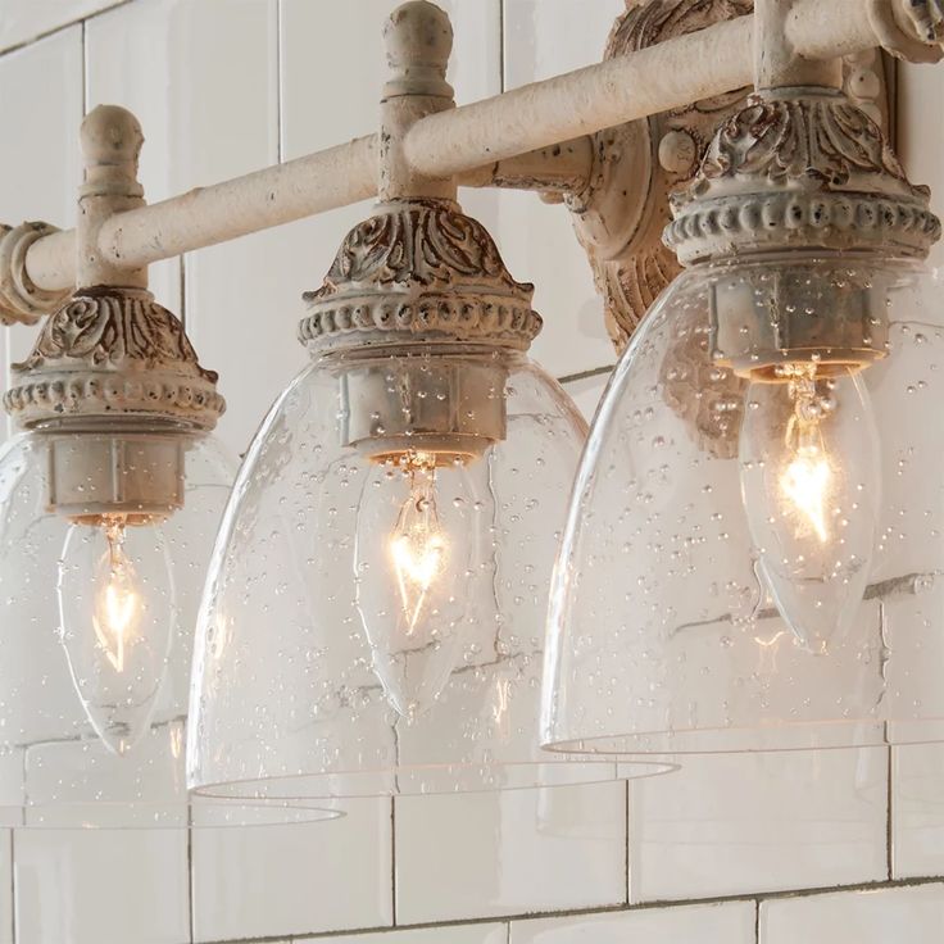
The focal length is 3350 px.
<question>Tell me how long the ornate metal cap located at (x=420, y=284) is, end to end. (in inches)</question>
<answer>around 2.6 inches</answer>
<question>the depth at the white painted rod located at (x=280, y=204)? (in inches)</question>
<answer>around 42.8 inches</answer>
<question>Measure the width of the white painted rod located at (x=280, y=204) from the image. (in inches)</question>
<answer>around 0.7 inches</answer>
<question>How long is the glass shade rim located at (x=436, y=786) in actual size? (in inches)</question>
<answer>around 5.7 inches</answer>
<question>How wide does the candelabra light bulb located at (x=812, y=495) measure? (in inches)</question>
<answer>around 1.4 inches</answer>
